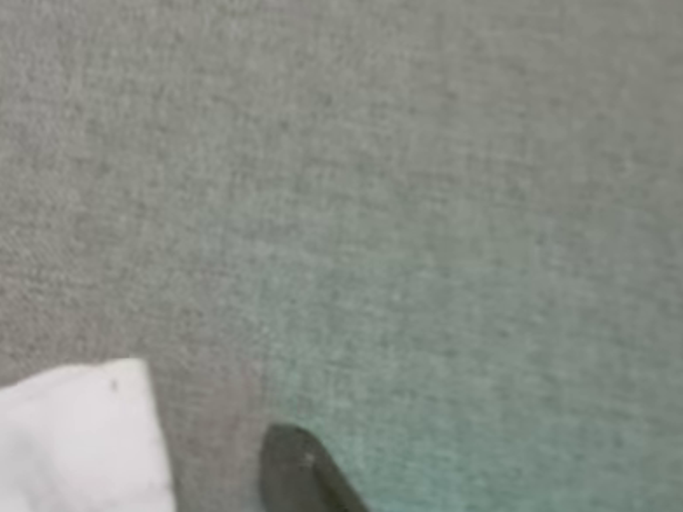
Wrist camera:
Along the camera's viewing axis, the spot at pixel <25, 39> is 123 mm out.
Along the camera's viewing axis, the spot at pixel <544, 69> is 144 mm out.
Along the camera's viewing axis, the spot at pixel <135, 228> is 113 mm out.
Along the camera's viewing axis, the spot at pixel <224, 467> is 96 mm out.
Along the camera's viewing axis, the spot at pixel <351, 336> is 111 mm out.
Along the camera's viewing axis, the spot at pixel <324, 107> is 131 mm out.
